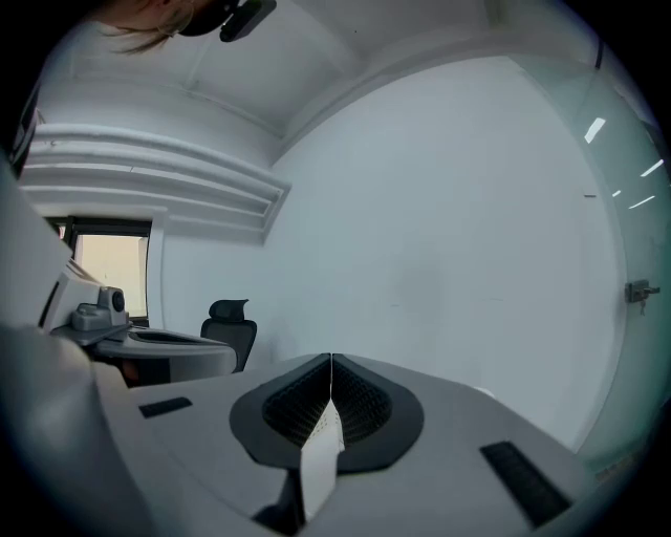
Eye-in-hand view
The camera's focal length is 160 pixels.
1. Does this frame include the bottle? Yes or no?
no
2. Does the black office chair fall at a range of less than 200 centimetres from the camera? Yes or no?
yes
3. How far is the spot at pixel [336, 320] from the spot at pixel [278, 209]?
111.5 centimetres
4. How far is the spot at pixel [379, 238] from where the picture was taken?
79.2 centimetres
